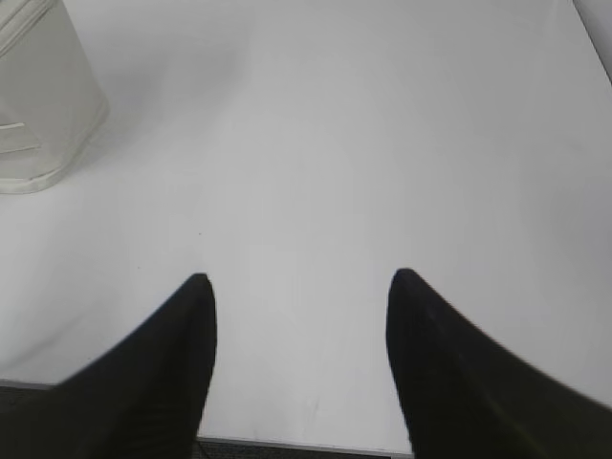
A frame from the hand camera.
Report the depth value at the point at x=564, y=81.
About 536 millimetres.
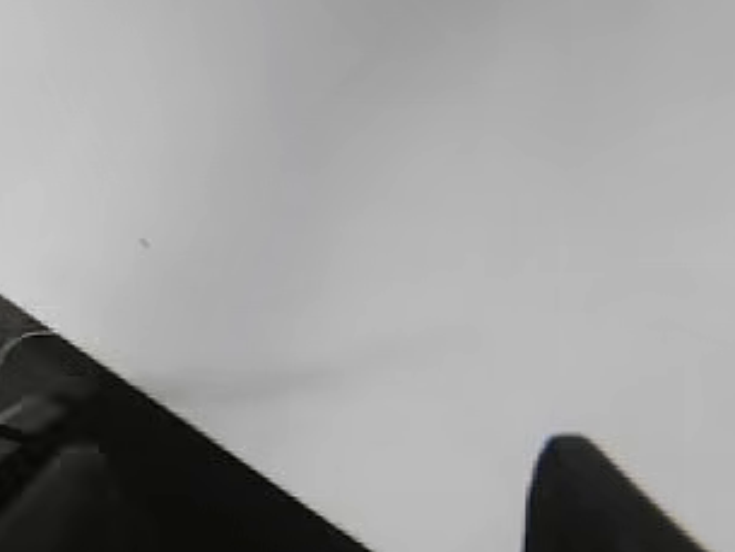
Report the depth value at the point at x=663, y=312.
About 306 millimetres.
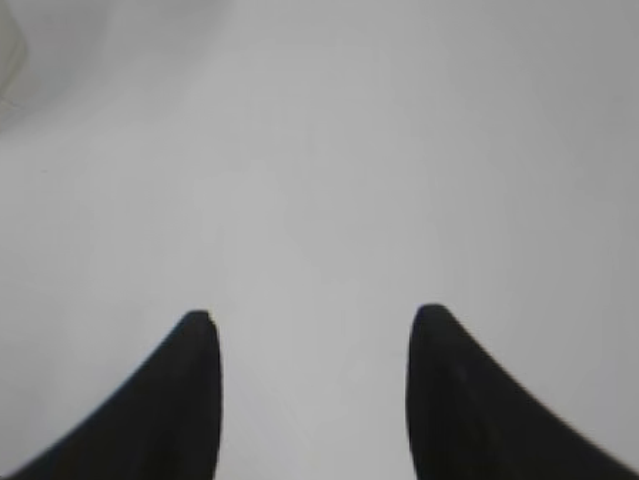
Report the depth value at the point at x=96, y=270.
About 404 millimetres.
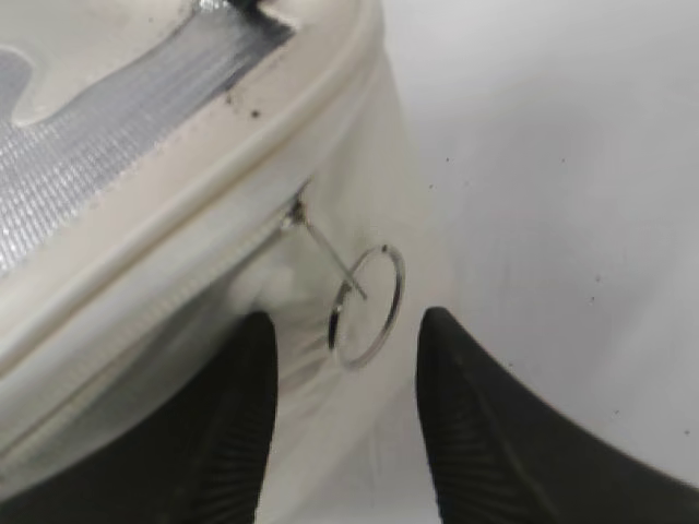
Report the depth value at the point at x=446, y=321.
About 110 millimetres.
